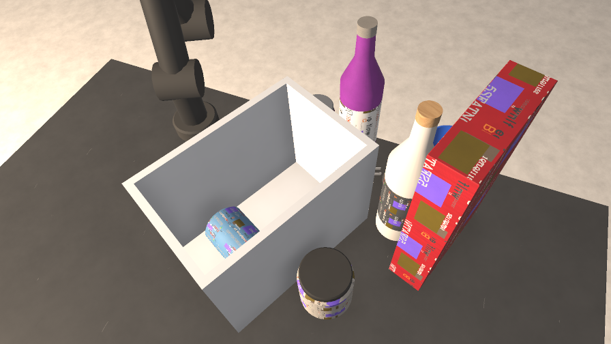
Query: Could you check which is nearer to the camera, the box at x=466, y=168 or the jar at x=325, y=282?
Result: the box
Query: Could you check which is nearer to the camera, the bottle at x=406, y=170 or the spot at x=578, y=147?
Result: the bottle at x=406, y=170
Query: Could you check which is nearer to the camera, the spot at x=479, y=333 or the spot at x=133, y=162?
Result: the spot at x=479, y=333
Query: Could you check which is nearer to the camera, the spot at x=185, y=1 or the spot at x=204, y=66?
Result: the spot at x=185, y=1
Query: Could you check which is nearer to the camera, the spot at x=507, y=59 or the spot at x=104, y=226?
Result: the spot at x=104, y=226
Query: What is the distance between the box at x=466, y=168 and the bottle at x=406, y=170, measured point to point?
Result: about 15.2 cm
